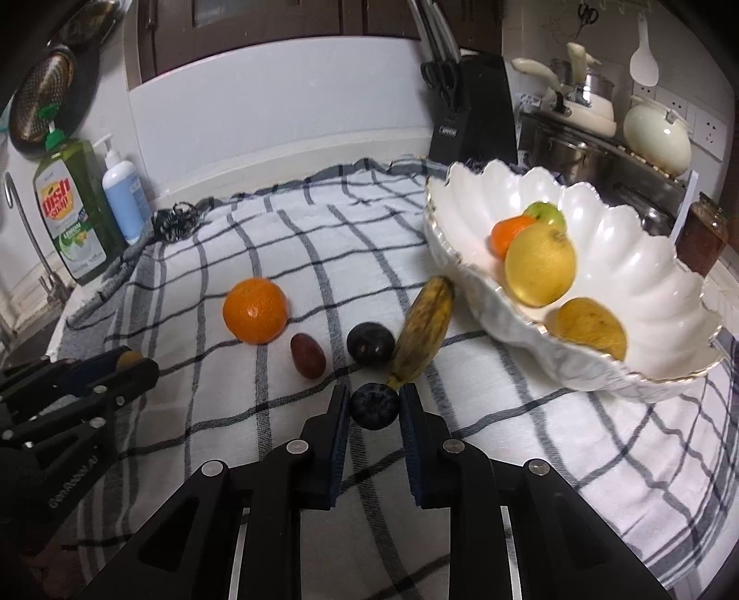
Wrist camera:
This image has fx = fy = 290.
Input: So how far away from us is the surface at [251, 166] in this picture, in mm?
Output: It's roughly 380 millimetres from the lens.
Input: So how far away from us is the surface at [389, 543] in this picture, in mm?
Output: It's roughly 101 millimetres from the lens.
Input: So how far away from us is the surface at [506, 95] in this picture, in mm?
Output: It's roughly 337 millimetres from the lens.
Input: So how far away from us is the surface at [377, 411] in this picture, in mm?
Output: It's roughly 115 millimetres from the lens.
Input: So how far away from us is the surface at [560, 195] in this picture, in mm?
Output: It's roughly 254 millimetres from the lens.
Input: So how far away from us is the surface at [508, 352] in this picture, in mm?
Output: It's roughly 174 millimetres from the lens.
